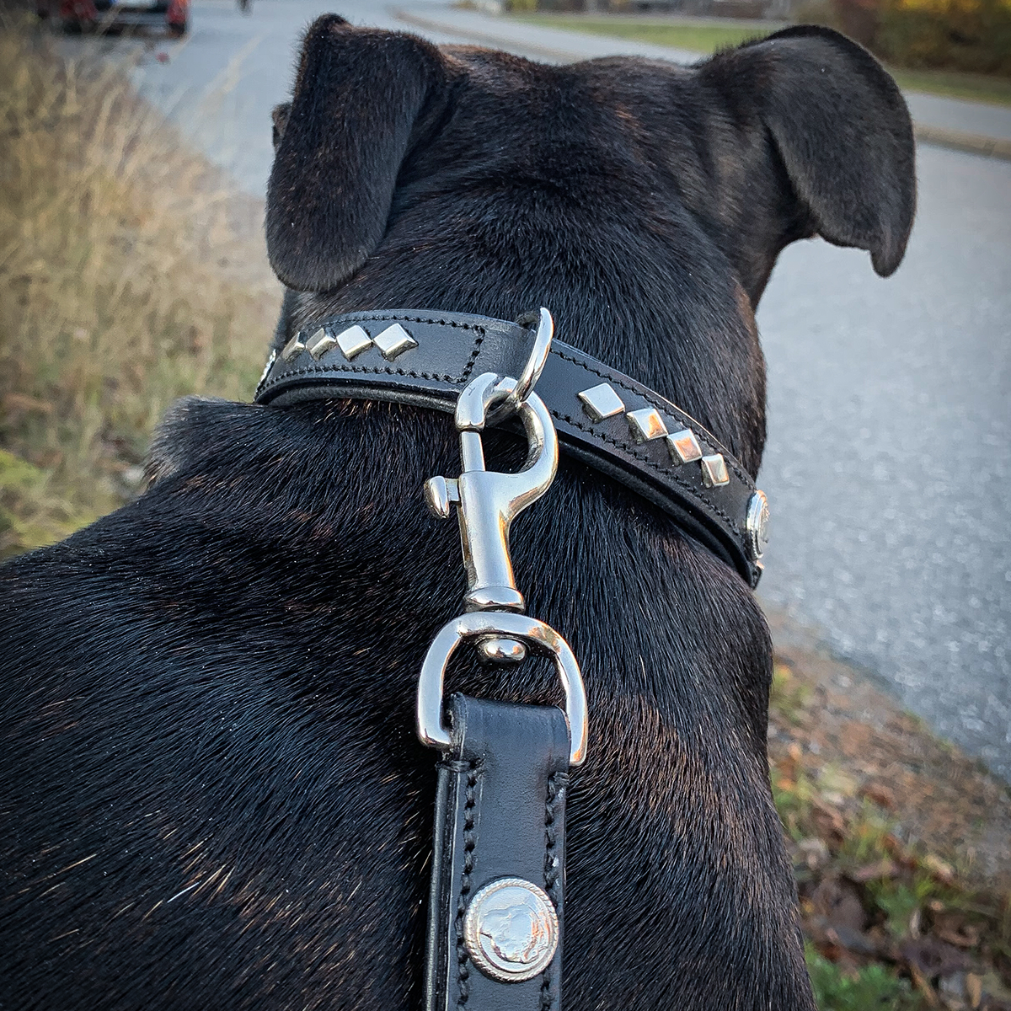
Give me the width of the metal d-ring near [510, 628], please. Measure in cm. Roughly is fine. about 3 cm
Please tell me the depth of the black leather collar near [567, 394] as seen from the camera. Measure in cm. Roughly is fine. about 38 cm
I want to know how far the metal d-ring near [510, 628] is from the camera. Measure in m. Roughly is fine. about 0.33 m
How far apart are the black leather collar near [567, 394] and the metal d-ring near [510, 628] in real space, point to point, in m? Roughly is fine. about 0.07 m
